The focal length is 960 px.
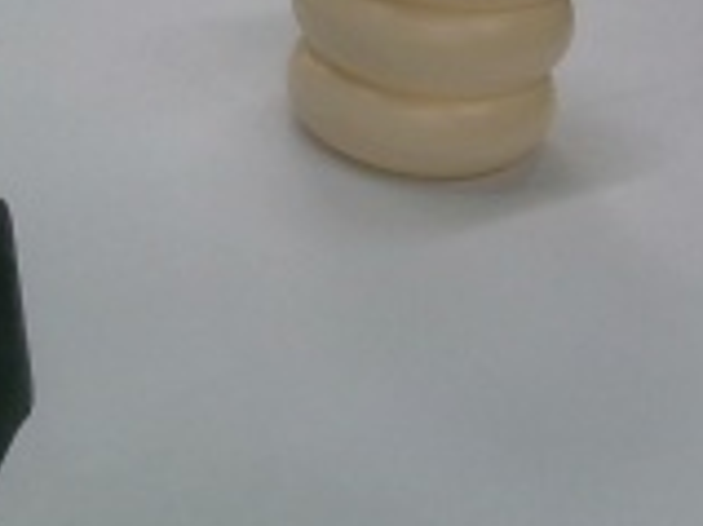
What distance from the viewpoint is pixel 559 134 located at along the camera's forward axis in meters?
0.38

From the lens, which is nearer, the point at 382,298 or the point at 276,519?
the point at 276,519

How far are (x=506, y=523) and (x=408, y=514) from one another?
0.88 inches

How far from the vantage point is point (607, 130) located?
38.6 cm

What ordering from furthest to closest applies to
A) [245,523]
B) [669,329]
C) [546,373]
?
[669,329] > [546,373] > [245,523]

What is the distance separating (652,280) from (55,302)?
18.1 centimetres

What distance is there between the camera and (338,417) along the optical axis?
0.804 feet

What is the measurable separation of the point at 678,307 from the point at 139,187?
0.18 m

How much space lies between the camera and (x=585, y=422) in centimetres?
25.1

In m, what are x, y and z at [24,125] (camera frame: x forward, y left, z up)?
(0.344, 0.117, 0.050)

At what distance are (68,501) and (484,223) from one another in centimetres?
16.4

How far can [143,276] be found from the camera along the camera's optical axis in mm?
282

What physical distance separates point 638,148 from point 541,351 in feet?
0.46

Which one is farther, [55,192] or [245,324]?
[55,192]

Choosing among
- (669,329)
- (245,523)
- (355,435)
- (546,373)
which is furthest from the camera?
(669,329)

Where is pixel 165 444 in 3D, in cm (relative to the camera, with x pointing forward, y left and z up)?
(23.3, 4.4, -4.2)

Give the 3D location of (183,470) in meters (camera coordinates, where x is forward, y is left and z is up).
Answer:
(0.227, 0.038, -0.047)

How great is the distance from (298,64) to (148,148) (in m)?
0.06

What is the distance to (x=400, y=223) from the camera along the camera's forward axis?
318mm

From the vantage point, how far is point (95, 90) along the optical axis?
1.215 feet

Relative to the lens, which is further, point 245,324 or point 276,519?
point 245,324

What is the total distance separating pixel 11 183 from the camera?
12.32 inches

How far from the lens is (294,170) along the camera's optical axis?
33.7 centimetres
